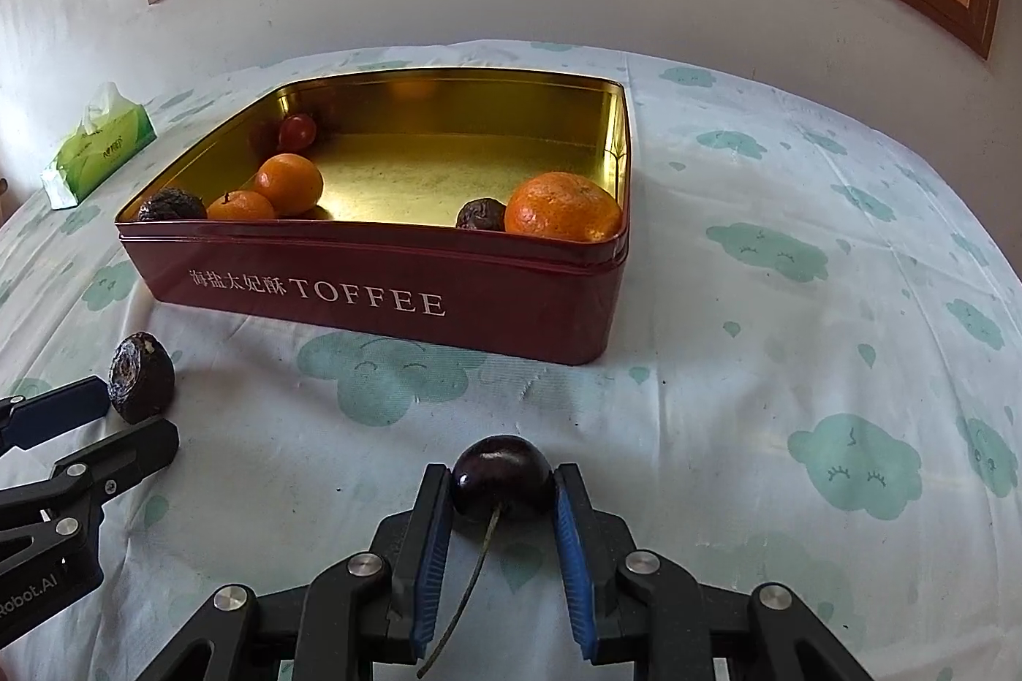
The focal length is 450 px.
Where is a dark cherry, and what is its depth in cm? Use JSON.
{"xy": [501, 470], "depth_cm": 11.1}
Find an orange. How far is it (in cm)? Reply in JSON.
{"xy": [566, 206], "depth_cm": 13.9}
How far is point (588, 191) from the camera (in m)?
0.142
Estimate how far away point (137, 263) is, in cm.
16.7
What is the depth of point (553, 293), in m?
0.134
